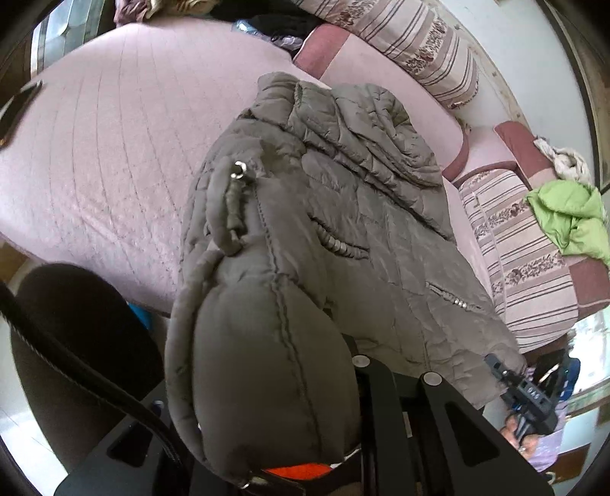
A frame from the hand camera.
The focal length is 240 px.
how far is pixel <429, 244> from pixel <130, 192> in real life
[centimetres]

45.2 cm

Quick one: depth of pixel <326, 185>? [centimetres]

27.4 cm

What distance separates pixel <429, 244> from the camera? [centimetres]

38.6 cm

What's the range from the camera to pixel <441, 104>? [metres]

0.689 m

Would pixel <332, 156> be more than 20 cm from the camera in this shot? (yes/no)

Yes

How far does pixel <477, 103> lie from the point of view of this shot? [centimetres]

72.3 cm

